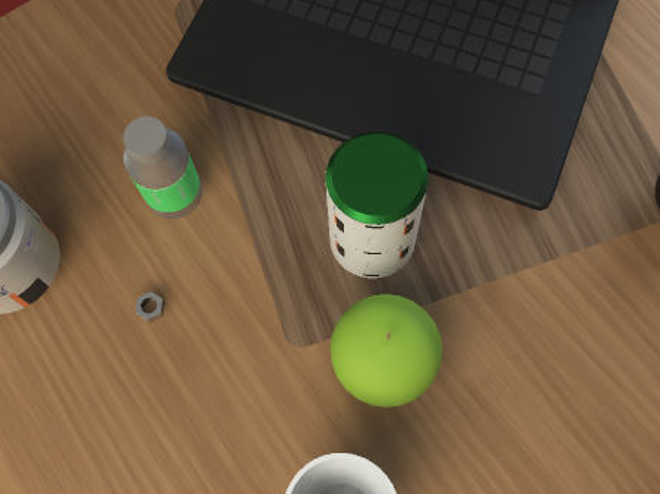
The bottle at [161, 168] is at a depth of 56 centimeters.
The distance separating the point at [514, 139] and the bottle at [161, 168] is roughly 28 centimeters.
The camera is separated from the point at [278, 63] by 67 centimeters.
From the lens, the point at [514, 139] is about 64 centimeters away.
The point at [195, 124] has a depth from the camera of 66 centimeters.
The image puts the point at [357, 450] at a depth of 57 centimeters.
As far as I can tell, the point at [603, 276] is 61 centimeters from the camera.
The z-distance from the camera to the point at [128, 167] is 57 centimeters.
